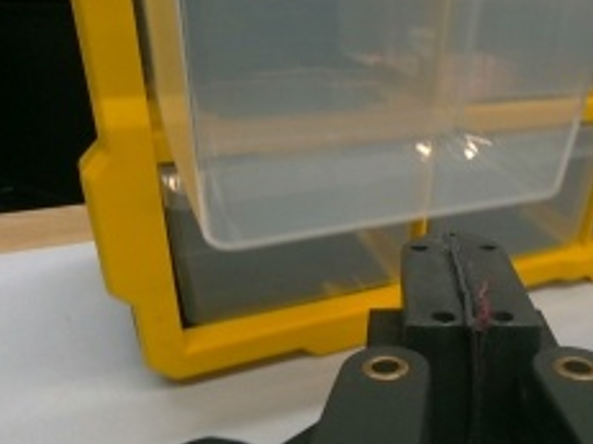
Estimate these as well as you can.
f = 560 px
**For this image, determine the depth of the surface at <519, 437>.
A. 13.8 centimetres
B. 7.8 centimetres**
B

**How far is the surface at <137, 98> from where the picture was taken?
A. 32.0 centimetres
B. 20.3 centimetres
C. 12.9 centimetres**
B

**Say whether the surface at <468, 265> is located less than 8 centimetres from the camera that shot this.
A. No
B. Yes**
A

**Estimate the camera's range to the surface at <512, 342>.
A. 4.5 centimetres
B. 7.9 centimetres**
B

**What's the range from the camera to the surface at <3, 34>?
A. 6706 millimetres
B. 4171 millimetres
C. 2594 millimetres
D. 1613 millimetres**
D

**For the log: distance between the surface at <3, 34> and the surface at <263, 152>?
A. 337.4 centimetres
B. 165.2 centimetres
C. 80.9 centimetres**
B

